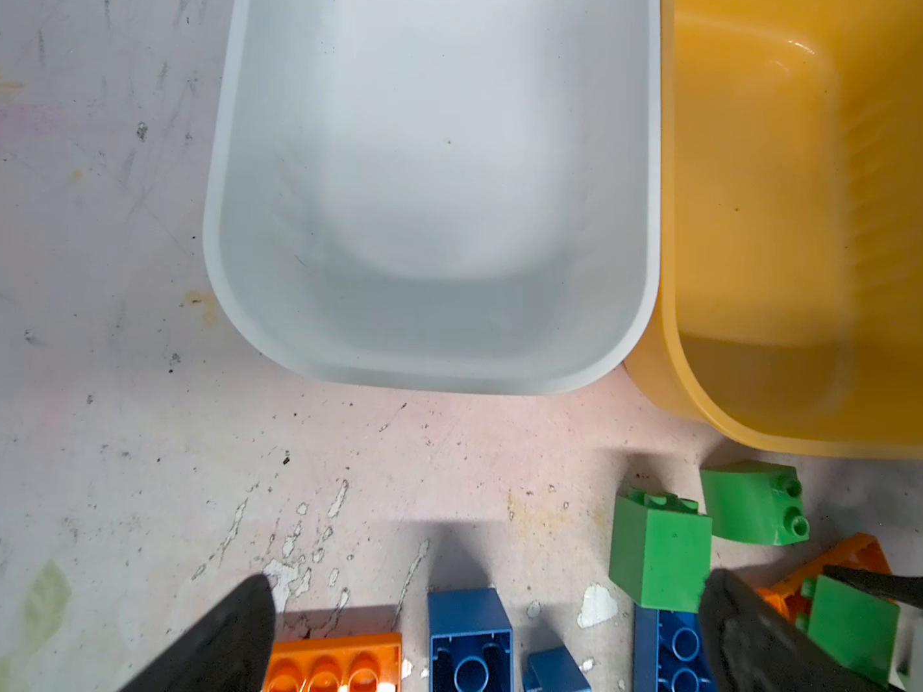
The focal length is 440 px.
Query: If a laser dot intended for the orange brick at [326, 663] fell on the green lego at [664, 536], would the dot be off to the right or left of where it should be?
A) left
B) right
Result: B
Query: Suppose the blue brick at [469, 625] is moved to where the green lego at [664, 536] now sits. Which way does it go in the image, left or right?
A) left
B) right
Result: B
